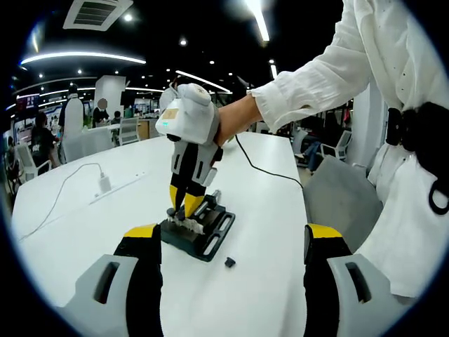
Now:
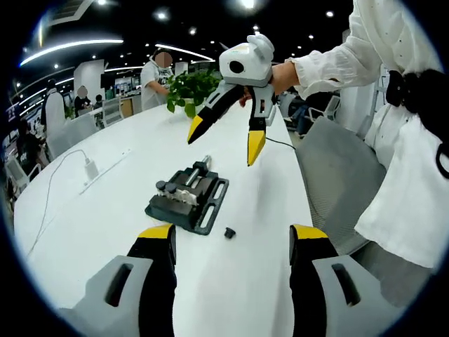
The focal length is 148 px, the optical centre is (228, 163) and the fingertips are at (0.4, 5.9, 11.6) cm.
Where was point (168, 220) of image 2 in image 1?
[174, 243]
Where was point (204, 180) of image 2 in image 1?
[212, 213]
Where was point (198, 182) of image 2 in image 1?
[206, 214]
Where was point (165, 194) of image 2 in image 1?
[175, 220]
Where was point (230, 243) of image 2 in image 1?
[230, 271]
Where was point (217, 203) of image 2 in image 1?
[221, 235]
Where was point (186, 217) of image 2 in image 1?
[191, 243]
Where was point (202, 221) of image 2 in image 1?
[206, 249]
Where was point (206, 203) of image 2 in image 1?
[212, 233]
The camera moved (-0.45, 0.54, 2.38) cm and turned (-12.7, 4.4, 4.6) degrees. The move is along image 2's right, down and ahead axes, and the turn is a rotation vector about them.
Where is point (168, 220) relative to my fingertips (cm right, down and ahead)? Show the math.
In image 1: (174, 243)
Lens distortion: too large to triangulate
Depth ≈ 22.7 cm
Right of the camera ≈ -10.5 cm
Down from the camera ≈ 9.7 cm
Offset = (right, down, depth) - fingertips = (-10.5, 9.7, 22.7) - (0.4, 5.9, 11.6) = (-10.9, 3.8, 11.1) cm
Would the fingertips close on that exact spot? no
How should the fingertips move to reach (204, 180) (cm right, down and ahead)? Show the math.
In image 1: (212, 213)
Lens distortion: small
Without the rotation = (212, 213) rotated by (12.7, -4.4, -4.6) degrees = (204, 180)
Shift in x = 204 - 204 = 0 px, too small to triangulate
Depth ≈ 30.5 cm
Right of the camera ≈ -5.1 cm
Down from the camera ≈ 3.5 cm
Offset = (right, down, depth) - fingertips = (-5.1, 3.5, 30.5) - (0.4, 5.9, 11.6) = (-5.5, -2.4, 18.9) cm
Would the fingertips close on that exact spot? no
